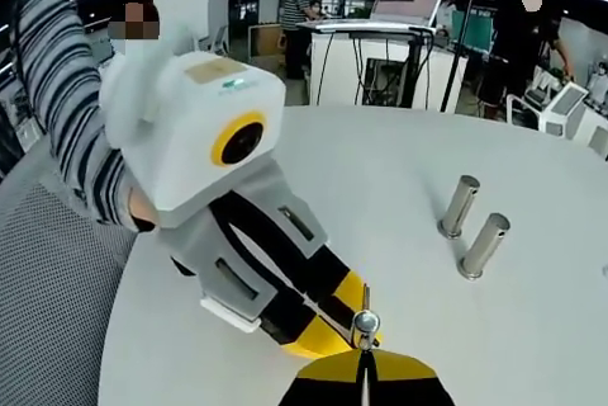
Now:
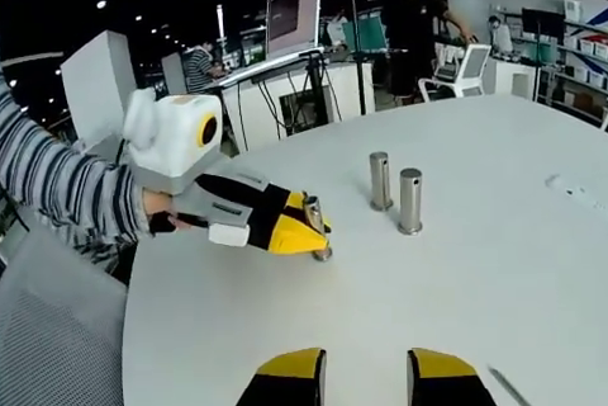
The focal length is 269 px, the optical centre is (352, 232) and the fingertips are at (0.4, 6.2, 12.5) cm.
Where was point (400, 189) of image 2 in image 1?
[481, 230]
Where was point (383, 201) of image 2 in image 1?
[453, 227]
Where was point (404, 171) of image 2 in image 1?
[494, 216]
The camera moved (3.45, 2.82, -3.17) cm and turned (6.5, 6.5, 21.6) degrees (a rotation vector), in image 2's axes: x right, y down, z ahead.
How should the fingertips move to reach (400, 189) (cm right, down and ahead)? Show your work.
In image 1: (481, 230)
Lens distortion: too large to triangulate
Estimated depth ≈ 24.6 cm
Right of the camera = (x - centre x) × depth / focal length = (400 - 352) × 24.6 / 269 = 4.4 cm
Down from the camera = (y - centre y) × depth / focal length = (189 - 232) × 24.6 / 269 = -3.9 cm
Offset = (right, down, depth) - fingertips = (4.4, -3.9, 24.6) - (0.4, 6.2, 12.5) = (4.0, -10.1, 12.1) cm
If I closed now, would that point be between the fingertips? no
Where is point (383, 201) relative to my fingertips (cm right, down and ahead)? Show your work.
In image 1: (453, 227)
Lens distortion: too large to triangulate
Estimated depth ≈ 29.6 cm
Right of the camera = (x - centre x) × depth / focal length = (383 - 352) × 29.6 / 269 = 3.4 cm
Down from the camera = (y - centre y) × depth / focal length = (201 - 232) × 29.6 / 269 = -3.4 cm
Offset = (right, down, depth) - fingertips = (3.4, -3.4, 29.6) - (0.4, 6.2, 12.5) = (3.0, -9.6, 17.1) cm
If I closed now, would that point be between the fingertips? no
